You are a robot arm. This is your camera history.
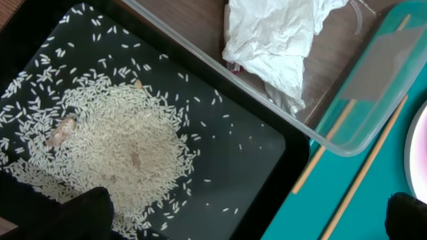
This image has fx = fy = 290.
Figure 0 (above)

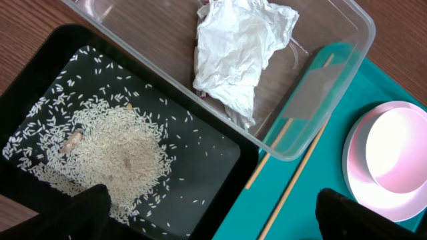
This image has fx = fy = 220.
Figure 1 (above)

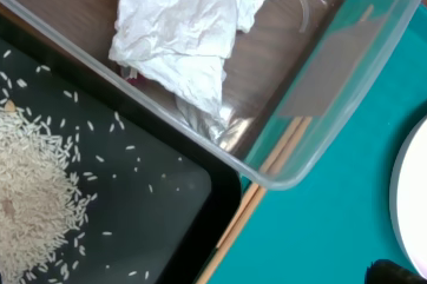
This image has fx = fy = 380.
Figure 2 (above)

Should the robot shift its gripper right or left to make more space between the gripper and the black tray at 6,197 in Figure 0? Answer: Right
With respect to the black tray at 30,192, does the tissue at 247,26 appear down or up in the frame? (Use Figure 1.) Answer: Up
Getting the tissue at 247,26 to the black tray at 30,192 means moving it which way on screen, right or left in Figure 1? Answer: Left
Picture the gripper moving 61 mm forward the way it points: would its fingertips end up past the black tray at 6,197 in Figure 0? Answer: Nope
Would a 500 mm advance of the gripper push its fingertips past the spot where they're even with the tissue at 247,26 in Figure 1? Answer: Yep
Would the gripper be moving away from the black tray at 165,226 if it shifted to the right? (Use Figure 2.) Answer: Yep
